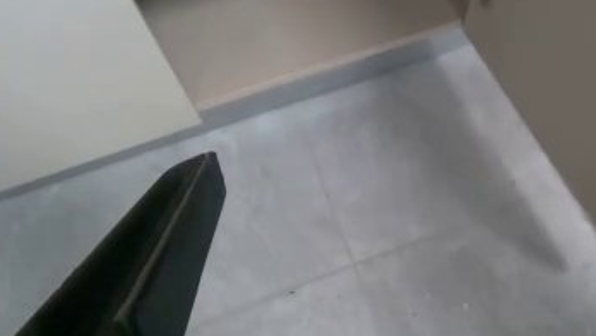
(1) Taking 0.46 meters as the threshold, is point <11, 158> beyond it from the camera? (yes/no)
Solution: Yes.
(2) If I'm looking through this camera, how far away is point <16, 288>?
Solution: 0.776 meters.
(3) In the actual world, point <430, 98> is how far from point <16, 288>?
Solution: 0.619 meters.
